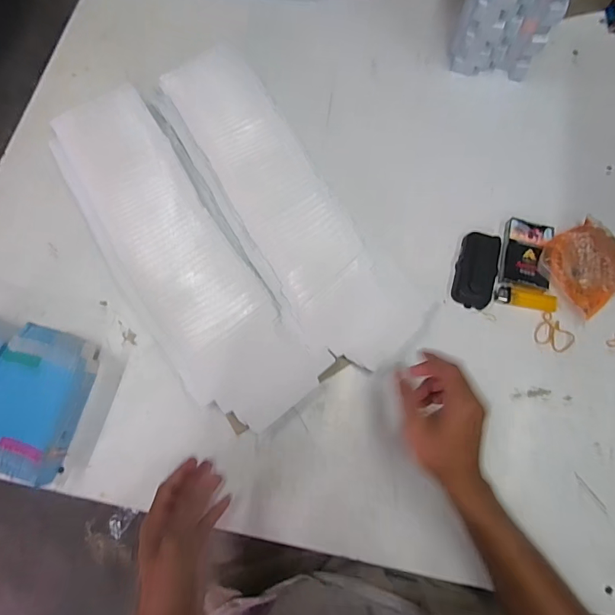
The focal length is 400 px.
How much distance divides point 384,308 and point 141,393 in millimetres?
327

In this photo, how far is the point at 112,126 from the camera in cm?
58.1

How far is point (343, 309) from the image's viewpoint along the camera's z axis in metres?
0.519

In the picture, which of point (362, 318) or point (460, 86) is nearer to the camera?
point (362, 318)

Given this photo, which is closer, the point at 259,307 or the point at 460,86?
the point at 259,307

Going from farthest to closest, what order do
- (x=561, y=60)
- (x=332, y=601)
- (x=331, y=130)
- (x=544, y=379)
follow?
1. (x=561, y=60)
2. (x=331, y=130)
3. (x=544, y=379)
4. (x=332, y=601)

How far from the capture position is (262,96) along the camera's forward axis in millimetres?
592

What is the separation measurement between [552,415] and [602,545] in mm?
151

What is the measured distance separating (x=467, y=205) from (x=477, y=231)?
1.69 inches

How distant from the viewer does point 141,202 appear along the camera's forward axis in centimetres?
55.1

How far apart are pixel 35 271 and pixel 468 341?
586 mm

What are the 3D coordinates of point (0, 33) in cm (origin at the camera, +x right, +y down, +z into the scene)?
(-101.8, -90.8, 131.9)

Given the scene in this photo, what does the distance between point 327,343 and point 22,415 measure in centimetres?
35.2

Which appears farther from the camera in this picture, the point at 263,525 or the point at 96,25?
the point at 96,25

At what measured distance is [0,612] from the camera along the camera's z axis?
1.003m

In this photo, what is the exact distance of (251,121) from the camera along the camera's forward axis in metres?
0.583

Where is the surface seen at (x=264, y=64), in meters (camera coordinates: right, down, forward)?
(-0.066, -0.371, 0.607)

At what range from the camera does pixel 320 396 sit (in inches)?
19.83

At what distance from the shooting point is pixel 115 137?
575 mm

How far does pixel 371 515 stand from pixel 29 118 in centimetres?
71.8

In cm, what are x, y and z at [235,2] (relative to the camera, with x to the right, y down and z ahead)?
(-11.7, -49.4, 64.4)

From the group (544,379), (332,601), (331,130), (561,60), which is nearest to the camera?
(332,601)

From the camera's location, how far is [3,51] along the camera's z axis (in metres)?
1.321
